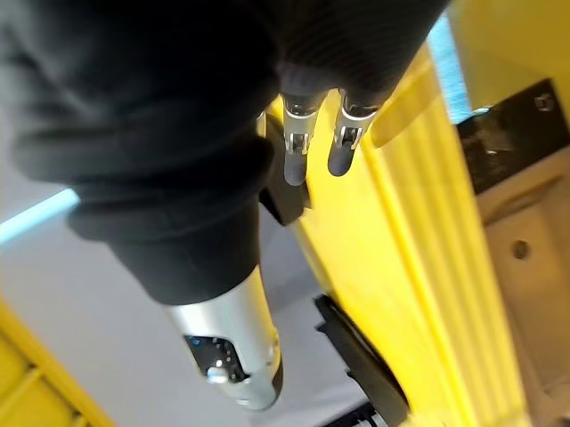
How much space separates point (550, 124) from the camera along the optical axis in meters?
0.427

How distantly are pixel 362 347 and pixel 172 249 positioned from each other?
0.415 meters

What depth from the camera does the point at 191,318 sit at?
0.094 m

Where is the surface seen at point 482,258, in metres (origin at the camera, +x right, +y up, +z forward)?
(0.132, -0.023, 0.174)

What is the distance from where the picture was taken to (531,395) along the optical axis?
504mm

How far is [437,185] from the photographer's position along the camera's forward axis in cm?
15.8

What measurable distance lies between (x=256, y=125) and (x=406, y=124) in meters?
0.121

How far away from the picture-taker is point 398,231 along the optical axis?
16.8 cm

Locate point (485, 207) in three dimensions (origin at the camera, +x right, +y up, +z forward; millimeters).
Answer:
(351, 25, 455)

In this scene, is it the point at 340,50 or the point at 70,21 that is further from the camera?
the point at 340,50

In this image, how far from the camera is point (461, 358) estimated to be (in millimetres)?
191

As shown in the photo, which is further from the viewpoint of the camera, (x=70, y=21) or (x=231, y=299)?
(x=231, y=299)

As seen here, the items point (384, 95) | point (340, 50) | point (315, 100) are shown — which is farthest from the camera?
point (315, 100)

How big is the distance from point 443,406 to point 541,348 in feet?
1.440

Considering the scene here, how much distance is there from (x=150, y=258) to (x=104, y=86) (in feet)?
0.148

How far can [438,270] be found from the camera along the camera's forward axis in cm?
17.2

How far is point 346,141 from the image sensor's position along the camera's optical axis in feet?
0.452

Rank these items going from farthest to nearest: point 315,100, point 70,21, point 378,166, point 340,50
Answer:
point 378,166
point 315,100
point 340,50
point 70,21

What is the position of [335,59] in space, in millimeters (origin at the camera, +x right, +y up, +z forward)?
(16, 44, 73)

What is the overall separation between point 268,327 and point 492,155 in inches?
20.23

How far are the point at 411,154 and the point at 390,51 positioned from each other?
0.301 feet

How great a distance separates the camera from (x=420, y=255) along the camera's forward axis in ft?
0.552

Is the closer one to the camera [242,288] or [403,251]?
[242,288]
